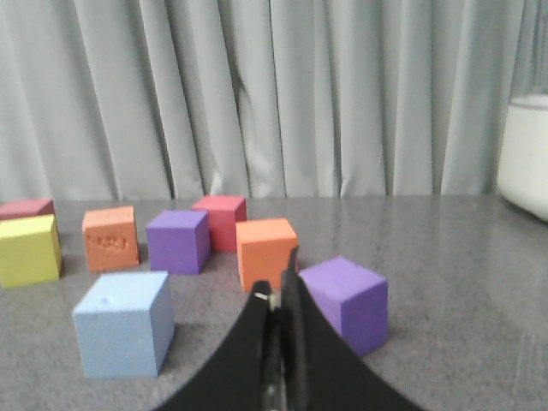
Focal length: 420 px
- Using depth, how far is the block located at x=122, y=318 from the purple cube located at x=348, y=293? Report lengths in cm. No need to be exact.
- Approximately 18 cm.
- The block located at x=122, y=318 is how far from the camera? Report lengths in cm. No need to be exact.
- I'd say 33 cm.
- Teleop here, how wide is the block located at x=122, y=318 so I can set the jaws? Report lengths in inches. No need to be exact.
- Approximately 3 in.
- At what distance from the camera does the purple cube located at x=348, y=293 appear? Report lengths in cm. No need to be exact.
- Its depth is about 33 cm.
